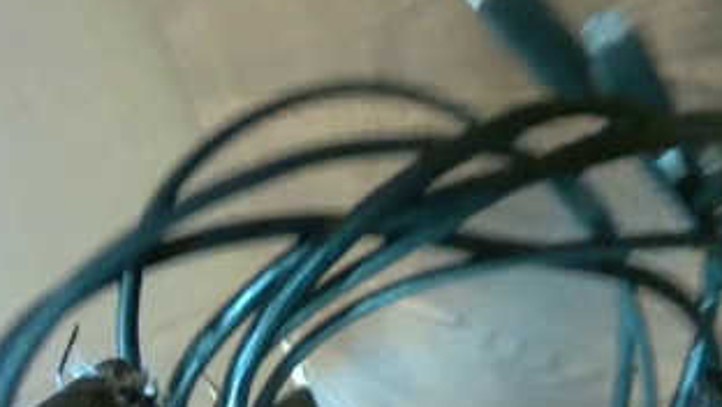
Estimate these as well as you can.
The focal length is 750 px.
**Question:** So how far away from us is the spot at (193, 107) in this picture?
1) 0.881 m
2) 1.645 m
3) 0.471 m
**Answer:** 1) 0.881 m

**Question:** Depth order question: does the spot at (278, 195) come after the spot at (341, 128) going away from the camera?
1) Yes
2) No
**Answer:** 1) Yes

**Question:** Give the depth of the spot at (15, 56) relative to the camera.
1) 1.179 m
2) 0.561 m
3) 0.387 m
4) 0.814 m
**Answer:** 4) 0.814 m

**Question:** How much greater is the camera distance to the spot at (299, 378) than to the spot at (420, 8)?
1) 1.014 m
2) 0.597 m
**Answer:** 2) 0.597 m

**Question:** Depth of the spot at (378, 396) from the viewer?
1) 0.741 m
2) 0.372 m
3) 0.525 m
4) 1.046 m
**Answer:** 1) 0.741 m

